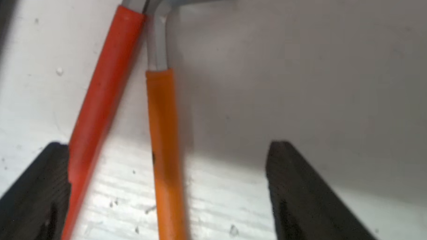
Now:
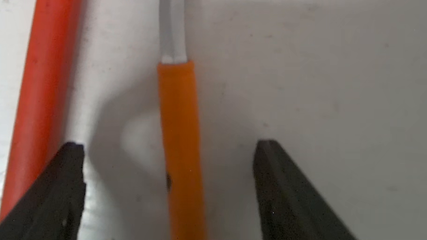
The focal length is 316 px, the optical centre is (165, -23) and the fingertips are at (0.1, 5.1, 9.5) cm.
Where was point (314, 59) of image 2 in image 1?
[264, 67]
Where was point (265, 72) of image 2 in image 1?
[227, 77]
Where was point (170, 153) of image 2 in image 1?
[155, 136]
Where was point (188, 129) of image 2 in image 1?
[170, 118]
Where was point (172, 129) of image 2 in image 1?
[157, 119]
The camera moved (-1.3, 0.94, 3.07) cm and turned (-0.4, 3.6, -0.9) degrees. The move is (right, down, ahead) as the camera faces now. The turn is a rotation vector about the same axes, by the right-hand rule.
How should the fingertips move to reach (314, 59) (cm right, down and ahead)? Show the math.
In image 1: (264, 67)
Lens distortion: small
Corrected for the turn = (264, 67) rotated by (0.4, -3.6, 0.9) degrees = (241, 64)
Disparity in x = 241 − 314 = -73 px
Pixels from centre = 241 − 165 = 76 px
Depth = (focal length × move right − pixels from centre × move ahead) ÷ disparity = (316 × (-1.3) − 76 × 3.07) ÷ (-73) = (-410.8 − 233.32) ÷ (-73) = -644.12 ÷ (-73) = 8.8 cm
Right of the camera ≈ 4.2 cm
Down from the camera ≈ 2.1 cm
Offset = (right, down, depth) − fingertips = (4.2, 2.1, 8.8) − (0.1, 5.1, 9.5) = (4.1, -3.0, -0.7) cm
Is that point where the fingertips would close? no
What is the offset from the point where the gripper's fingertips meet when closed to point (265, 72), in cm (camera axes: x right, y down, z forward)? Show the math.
In image 1: (227, 77)
Lens distortion: small
Corrected for the turn = (227, 77) rotated by (0.4, -3.6, 0.9) degrees = (205, 74)
Disparity in x = 205 − 265 = -60 px
Pixels from centre = 205 − 165 = 40 px
Depth = (focal length × move right − pixels from centre × move ahead) ÷ disparity = (316 × (-1.3) − 40 × 3.07) ÷ (-60) = (-410.8 − 122.8) ÷ (-60) = -533.6 ÷ (-60) = 8.9 cm
Right of the camera ≈ 2.8 cm
Down from the camera ≈ 2.5 cm
Offset = (right, down, depth) − fingertips = (2.8, 2.5, 8.9) − (0.1, 5.1, 9.5) = (2.7, -2.6, -0.6) cm
Is that point where the fingertips would close? no
